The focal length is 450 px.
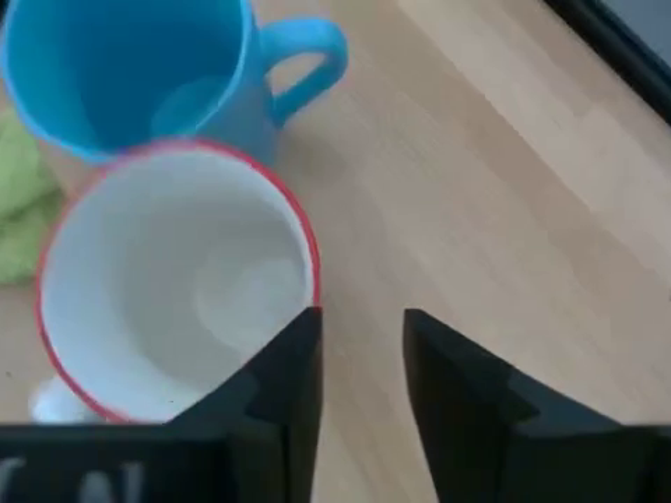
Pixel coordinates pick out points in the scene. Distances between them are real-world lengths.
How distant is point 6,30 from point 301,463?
0.566 feet

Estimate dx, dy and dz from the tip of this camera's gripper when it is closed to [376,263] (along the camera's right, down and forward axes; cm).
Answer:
(1.4, -1.2, 14.3)

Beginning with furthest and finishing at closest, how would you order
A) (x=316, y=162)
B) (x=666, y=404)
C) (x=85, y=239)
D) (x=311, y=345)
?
(x=666, y=404)
(x=316, y=162)
(x=85, y=239)
(x=311, y=345)

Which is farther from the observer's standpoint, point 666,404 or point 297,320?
point 666,404

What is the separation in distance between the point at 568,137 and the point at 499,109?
0.061 meters

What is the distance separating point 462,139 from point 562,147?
0.083m

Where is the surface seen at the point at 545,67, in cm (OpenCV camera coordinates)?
(17.9, -15.7, 38.7)

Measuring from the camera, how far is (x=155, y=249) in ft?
0.480

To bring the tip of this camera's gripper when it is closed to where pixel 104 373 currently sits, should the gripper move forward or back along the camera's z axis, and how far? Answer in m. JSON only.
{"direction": "forward", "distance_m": 0.021}

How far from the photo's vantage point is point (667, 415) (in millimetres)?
349

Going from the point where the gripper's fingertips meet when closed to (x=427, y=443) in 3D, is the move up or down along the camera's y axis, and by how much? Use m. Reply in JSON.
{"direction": "down", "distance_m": 0.021}

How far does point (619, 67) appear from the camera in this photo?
382 mm

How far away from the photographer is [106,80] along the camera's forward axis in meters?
0.196

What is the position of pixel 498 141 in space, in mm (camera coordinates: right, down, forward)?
(137, -92, 382)

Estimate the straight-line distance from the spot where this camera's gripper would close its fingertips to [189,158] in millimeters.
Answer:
73

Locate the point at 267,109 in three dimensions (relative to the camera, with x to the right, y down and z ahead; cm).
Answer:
(-2.8, -5.8, 18.4)

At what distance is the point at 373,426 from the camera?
0.724 ft

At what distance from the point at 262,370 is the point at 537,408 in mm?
41

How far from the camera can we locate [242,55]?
14.4 cm

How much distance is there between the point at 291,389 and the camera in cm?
6.7

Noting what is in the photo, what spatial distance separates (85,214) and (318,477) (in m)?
0.162

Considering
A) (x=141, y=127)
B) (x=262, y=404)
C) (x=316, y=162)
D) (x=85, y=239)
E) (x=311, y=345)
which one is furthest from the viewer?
(x=316, y=162)

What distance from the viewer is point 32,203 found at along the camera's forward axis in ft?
1.228

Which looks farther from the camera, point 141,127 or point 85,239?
point 141,127

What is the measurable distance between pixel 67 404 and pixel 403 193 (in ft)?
1.044

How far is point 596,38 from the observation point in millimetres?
384

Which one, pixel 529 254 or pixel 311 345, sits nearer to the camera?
pixel 311 345
